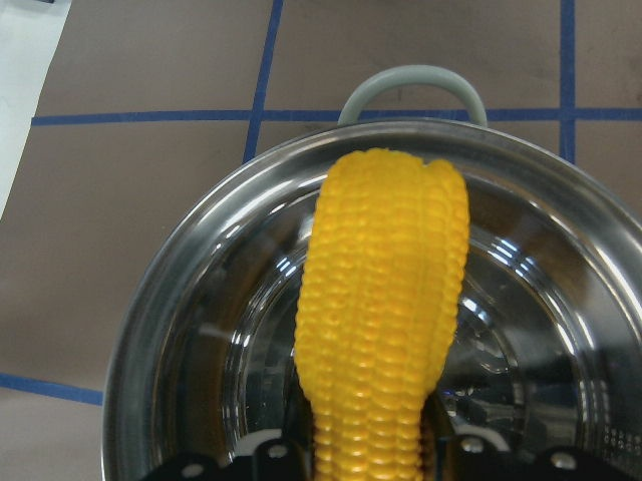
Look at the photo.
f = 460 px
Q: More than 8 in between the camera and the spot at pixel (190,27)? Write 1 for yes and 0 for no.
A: 1
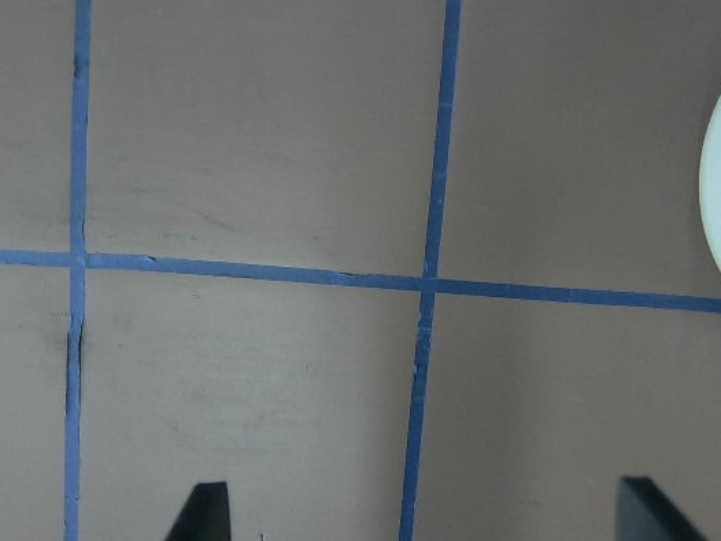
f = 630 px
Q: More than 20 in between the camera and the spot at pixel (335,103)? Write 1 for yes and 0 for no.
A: 0
